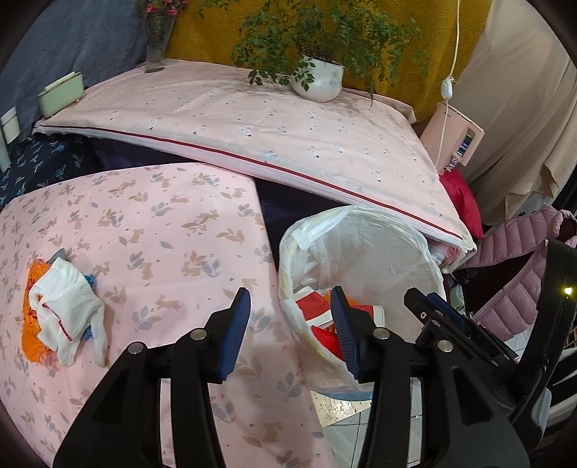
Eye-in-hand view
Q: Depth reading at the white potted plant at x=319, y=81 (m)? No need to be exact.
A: 0.53 metres.
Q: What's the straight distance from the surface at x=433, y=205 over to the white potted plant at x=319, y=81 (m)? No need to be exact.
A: 0.46 metres.
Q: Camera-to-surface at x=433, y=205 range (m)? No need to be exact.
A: 0.37 metres.
